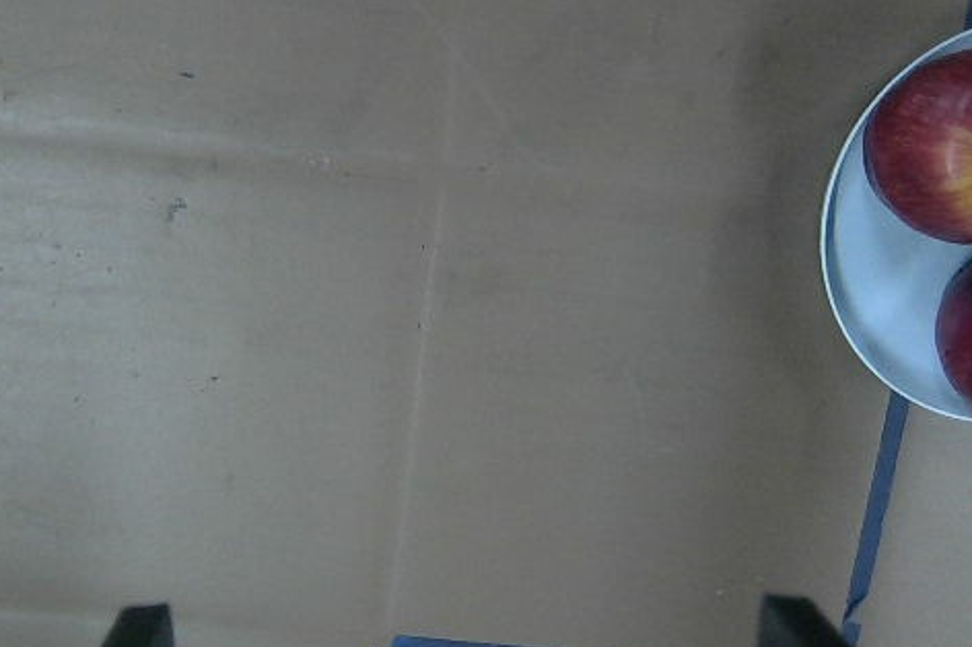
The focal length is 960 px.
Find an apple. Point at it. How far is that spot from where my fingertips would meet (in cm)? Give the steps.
Where the fingertips would meet: at (459, 623), depth ≈ 16.0 cm
Apple: at (954, 134), depth ≈ 37.3 cm
Ahead = object depth − fingertip depth = 37.3 − 16.0 = 21.3 cm
Right of the fingertips ≈ 20.9 cm
Down from the fingertips ≈ -11.4 cm
Total distance = √(ahead² + right² + down²) = √(21.3² + 20.9² + (-11.4)²) = 31.9 cm
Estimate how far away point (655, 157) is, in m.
0.440
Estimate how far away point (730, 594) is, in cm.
47.7
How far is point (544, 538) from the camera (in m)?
0.471
